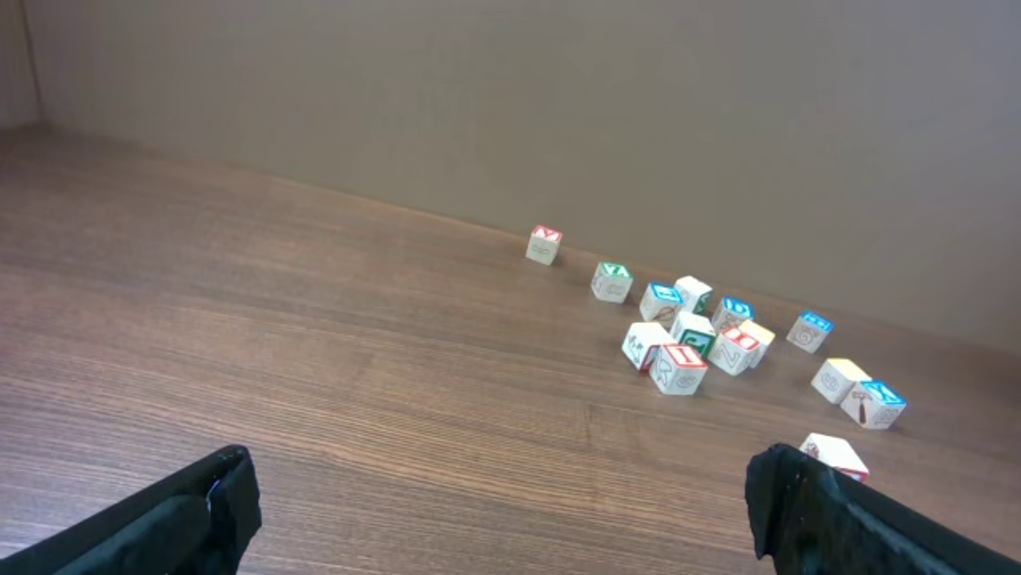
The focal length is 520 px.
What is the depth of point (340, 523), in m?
0.261
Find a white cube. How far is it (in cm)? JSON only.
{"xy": [831, 449], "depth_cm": 36.5}
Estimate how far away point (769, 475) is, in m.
0.092
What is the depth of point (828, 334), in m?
0.599
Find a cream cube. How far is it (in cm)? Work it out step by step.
Location: (646, 336)
Edge pixels: (629, 357), (661, 326)
Apparent size = √((661 - 629)² + (357 - 326)²) = 45 px
Physical size ≈ 3.9 cm
Depth = focal length · physical size / apparent size = 520 · 3.9 / 45 = 45.1 cm
